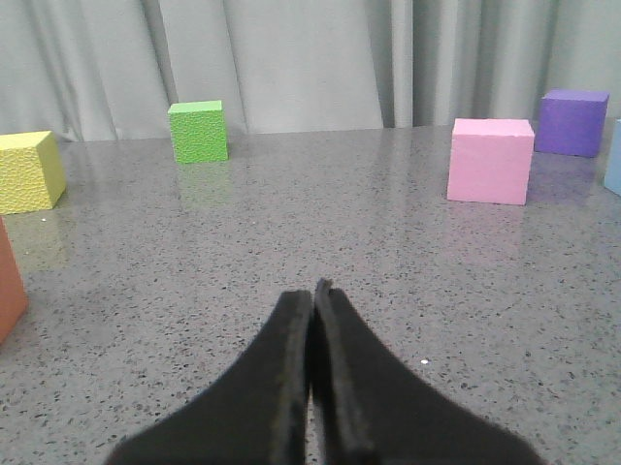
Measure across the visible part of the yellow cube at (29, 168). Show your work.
True span ≈ 7.6 cm
Edges: (26, 132), (34, 211)
Span in the image = √((34 - 26)² + (211 - 132)²) = 79 px
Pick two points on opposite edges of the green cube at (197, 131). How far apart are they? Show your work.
True span ≈ 6.2 cm
Edges: (170, 134), (226, 129)
Span in the image = √((226 - 170)² + (134 - 129)²) = 56 px
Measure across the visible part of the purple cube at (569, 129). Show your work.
True span ≈ 7.4 cm
Edges: (566, 154), (576, 90)
Span in the image = √((576 - 566)² + (154 - 90)²) = 65 px
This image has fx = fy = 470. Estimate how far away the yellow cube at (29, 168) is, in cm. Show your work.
Depth = focal length · true span / span in the image = 470 · 7.6 / 79 = 45.2 cm
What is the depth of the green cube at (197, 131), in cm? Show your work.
Depth = focal length · true span / span in the image = 470 · 6.2 / 56 = 52.0 cm
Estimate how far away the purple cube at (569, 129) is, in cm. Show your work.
Depth = focal length · true span / span in the image = 470 · 7.4 / 65 = 53.5 cm
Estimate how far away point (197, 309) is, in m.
0.281
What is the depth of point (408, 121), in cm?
69.2
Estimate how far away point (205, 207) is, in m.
0.427
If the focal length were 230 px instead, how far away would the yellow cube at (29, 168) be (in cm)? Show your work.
Depth = focal length · true span / span in the image = 230 · 7.6 / 79 = 22.1 cm
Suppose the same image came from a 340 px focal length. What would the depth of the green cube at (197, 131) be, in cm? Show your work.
Depth = focal length · true span / span in the image = 340 · 6.2 / 56 = 37.6 cm
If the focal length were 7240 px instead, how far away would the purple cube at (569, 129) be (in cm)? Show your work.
Depth = focal length · true span / span in the image = 7240 · 7.4 / 65 = 824.2 cm
